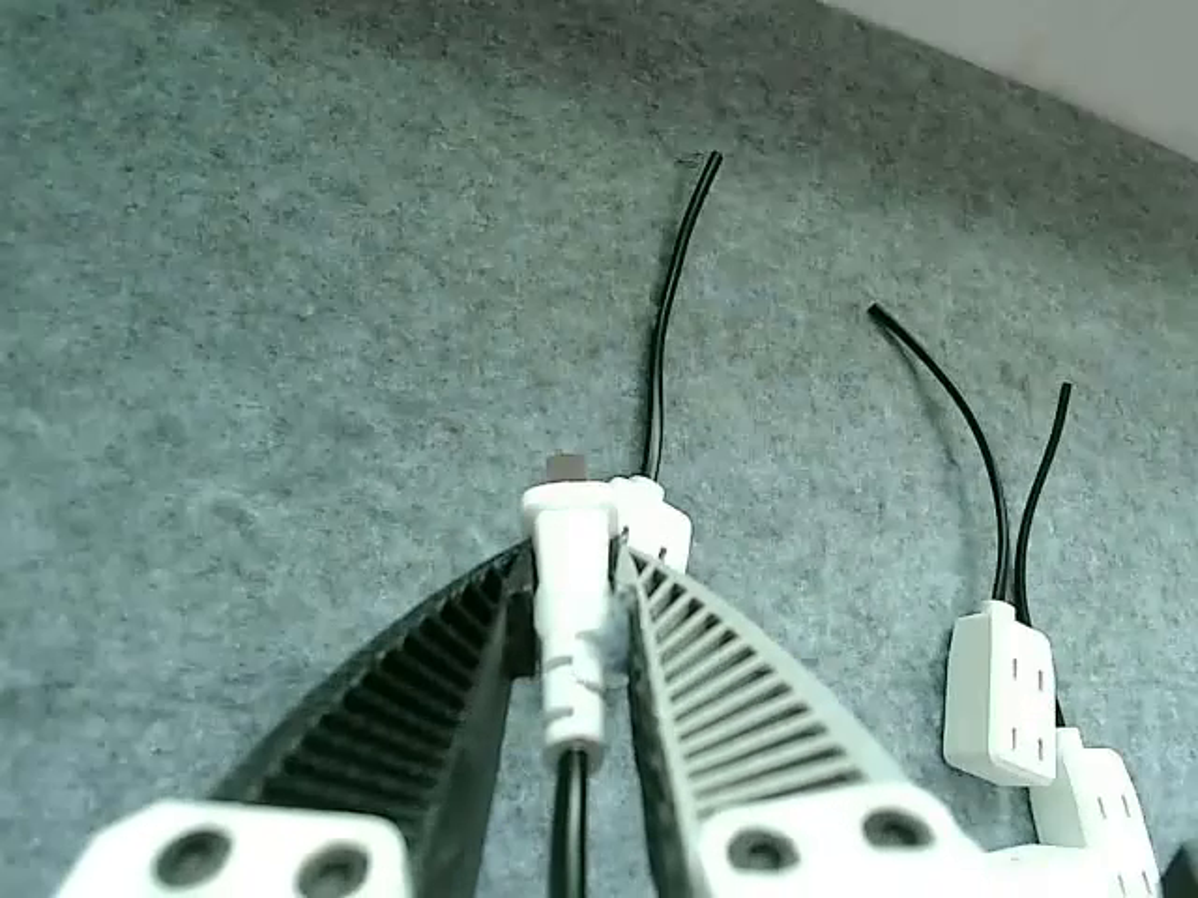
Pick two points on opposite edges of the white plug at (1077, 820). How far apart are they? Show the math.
Real size ≈ 3.3 cm
Edge pixels: (1037, 832), (1138, 804)
Size in pixels = sqrt((1138 - 1037)^2 + (832 - 804)^2) = 105 px
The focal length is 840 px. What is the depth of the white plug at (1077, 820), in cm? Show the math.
Depth = focal length * real size / size in pixels = 840 * 3.3 / 105 = 26.4 cm
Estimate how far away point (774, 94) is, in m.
0.347
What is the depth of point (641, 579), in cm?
12.0
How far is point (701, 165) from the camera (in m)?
0.313
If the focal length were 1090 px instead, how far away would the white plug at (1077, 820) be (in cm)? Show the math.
Depth = focal length * real size / size in pixels = 1090 * 3.3 / 105 = 34.3 cm
